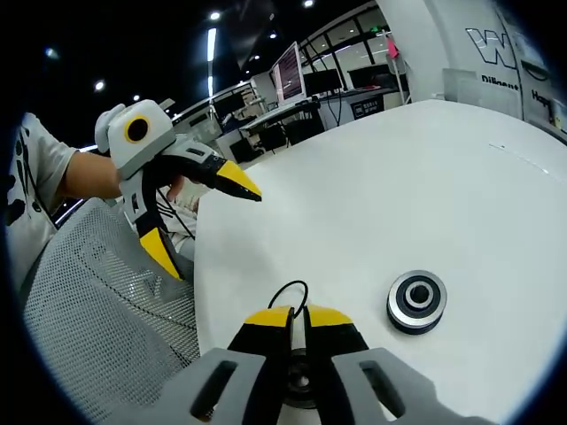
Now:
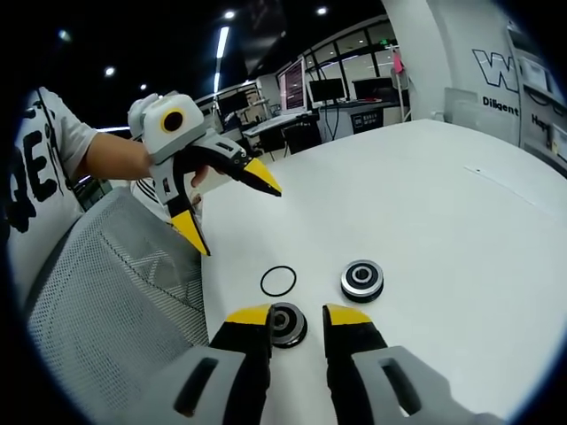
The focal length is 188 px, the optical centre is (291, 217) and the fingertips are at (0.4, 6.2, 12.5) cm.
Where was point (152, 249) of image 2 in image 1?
[137, 268]
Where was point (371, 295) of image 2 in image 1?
[429, 325]
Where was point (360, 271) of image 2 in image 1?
[416, 289]
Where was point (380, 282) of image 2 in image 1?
[442, 304]
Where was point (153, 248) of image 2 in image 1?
[138, 267]
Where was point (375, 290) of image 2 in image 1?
[434, 319]
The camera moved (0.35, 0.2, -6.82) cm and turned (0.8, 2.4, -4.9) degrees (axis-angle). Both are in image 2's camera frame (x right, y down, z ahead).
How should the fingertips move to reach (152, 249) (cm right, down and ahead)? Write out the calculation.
In image 1: (137, 268)
Lens distortion: too large to triangulate
Depth ≈ 22.0 cm
Right of the camera ≈ -20.5 cm
Down from the camera ≈ 4.7 cm
From the fingertips = (right, down, depth) - fingertips = (-20.5, 4.7, 22.0) - (0.4, 6.2, 12.5) = (-20.9, -1.5, 9.5) cm
Would the fingertips close on that exact spot? no
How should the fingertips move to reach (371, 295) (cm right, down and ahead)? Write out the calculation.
In image 1: (429, 325)
Lens distortion: too large to triangulate
Depth ≈ 14.9 cm
Right of the camera ≈ 7.3 cm
Down from the camera ≈ 7.1 cm
From the fingertips = (right, down, depth) - fingertips = (7.3, 7.1, 14.9) - (0.4, 6.2, 12.5) = (6.9, 0.9, 2.4) cm
Would the fingertips close on that exact spot? no
